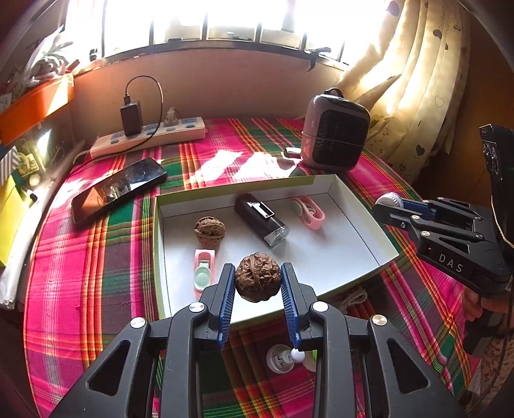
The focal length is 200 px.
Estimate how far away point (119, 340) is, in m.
0.05
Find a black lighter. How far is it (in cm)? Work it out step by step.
Location: (261, 219)
Opposite edges: (238, 195), (281, 241)
Span in pixels = √((281 − 238)² + (241 − 195)²) = 63 px
Physical span ≈ 7.2 cm
Distance = focal length × physical span / span in pixels = 200 × 7.2 / 63 = 22.9 cm
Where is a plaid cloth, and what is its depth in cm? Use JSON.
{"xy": [96, 273], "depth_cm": 15.6}
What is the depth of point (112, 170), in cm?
27.8
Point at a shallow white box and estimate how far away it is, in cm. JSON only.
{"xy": [353, 254], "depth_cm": 21.5}
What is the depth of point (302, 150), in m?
0.32
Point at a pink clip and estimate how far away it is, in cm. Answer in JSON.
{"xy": [309, 212], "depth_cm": 23.0}
